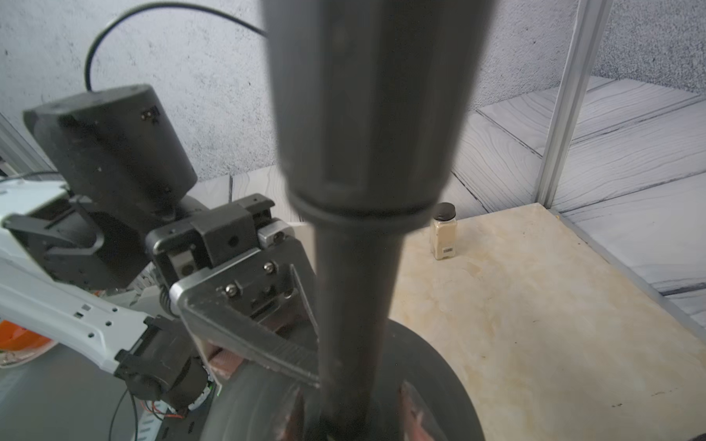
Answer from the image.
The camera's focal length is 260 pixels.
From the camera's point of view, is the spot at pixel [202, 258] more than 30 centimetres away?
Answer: Nope.
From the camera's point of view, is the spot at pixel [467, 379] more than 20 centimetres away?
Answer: Yep.
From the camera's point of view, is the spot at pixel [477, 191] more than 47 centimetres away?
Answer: Yep.
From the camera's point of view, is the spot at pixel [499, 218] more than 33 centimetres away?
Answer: Yep.
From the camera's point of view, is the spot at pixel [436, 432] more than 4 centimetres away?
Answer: Yep.
